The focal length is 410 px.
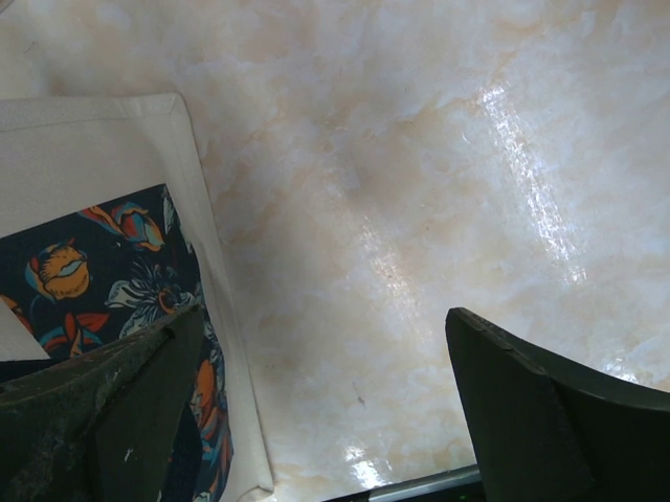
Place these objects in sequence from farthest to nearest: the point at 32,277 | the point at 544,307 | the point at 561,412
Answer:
1. the point at 544,307
2. the point at 32,277
3. the point at 561,412

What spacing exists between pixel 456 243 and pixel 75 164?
0.736ft

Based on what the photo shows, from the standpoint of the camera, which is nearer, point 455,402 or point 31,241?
point 31,241

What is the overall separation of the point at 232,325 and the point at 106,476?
0.241 metres

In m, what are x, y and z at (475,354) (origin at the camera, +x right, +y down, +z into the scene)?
(0.042, 0.029, 0.121)

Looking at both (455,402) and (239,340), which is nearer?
(455,402)

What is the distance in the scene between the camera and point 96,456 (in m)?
0.081

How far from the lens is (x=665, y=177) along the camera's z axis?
0.768 ft

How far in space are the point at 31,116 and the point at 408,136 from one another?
0.199 meters

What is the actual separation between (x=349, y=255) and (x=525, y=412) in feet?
0.669

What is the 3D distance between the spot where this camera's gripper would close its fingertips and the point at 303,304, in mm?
163

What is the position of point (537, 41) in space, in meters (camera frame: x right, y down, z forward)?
(0.113, -0.119, 0.226)

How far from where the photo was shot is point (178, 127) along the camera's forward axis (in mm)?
282

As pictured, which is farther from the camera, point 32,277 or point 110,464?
point 32,277

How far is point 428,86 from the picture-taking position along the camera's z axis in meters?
0.245

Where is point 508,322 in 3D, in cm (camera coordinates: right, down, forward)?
(11.9, 4.7, 28.1)

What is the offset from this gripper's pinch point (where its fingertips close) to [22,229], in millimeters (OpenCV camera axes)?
(-127, -31, 20)

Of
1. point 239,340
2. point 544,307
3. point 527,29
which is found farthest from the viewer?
point 239,340

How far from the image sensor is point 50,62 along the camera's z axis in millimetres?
288

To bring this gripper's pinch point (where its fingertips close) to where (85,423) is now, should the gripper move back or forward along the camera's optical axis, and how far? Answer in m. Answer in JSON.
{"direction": "back", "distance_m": 0.071}

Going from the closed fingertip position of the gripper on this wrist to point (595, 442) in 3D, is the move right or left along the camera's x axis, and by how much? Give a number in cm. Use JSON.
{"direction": "right", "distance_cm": 4.7}

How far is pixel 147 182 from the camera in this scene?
0.825 feet

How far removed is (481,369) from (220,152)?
232 mm

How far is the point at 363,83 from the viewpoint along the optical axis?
0.825ft

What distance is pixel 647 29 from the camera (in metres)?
0.215

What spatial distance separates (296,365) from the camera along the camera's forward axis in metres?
0.328

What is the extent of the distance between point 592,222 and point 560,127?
0.062 meters
